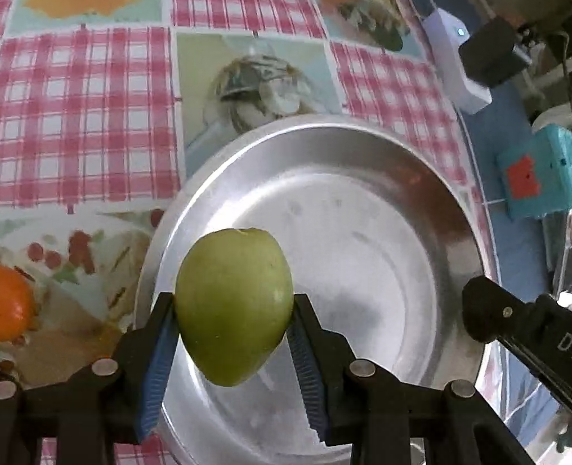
Operator: Does the round metal tray at pixel [381, 220] lie beyond 0.1m of the camera? Write 1 for yes and 0 for no.
Robot: 1
Operator: what depth is the point at [108, 243] at
In m, please. Number only.
Robot: 0.156
Operator: Say whether the green apple at pixel [235, 305] is located less than 0.058m from the camera that shot this. Write 1 for yes and 0 for no.
Robot: 0
Operator: 0.2m — is the point at [135, 354] closer than that to the camera? Write 1 for yes and 0 for no.
Robot: 1
Operator: Is distance camera to the point at [495, 265] smaller than 0.6m? Write 1 for yes and 0 for no.
Robot: 1
Operator: Between the round metal tray at pixel [381, 220] and the green apple at pixel [235, 305], how far is it in m? Number only.
Robot: 0.153
Operator: Distance to the point at [425, 141] exceeds distance to the point at [483, 255] by how much in m? Number only.
Robot: 0.042
Operator: Guess how far the point at [295, 19] is from the lens. In m, please. Number only.
Robot: 0.232
